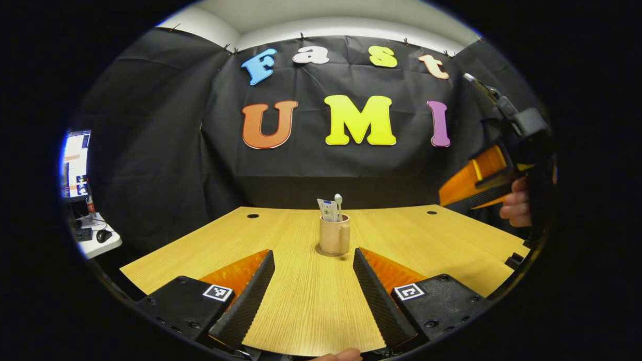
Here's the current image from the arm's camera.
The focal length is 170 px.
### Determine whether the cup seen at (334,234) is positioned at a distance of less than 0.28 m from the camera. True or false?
false

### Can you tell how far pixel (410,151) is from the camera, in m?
Its depth is about 0.725 m.

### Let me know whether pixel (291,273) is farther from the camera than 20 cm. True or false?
true

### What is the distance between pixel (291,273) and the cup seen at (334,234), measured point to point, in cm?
It comes to 14.1 cm.

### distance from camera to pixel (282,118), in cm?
That's 74.3 cm.

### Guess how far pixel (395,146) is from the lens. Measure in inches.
I'd estimate 28.9 in.

